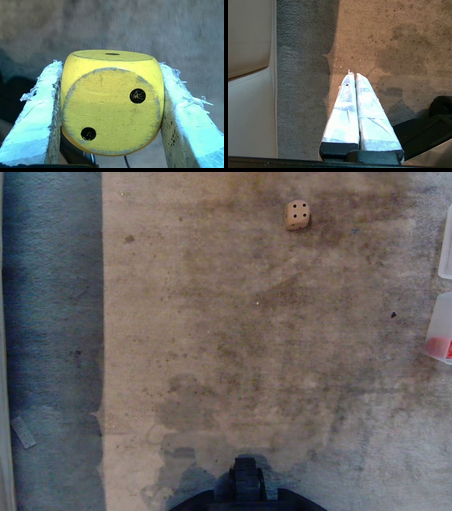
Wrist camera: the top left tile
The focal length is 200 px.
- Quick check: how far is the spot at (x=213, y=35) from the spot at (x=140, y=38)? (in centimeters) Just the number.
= 17.2
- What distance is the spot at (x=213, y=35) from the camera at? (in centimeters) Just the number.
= 50.2
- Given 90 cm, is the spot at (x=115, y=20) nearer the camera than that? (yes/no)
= Yes.
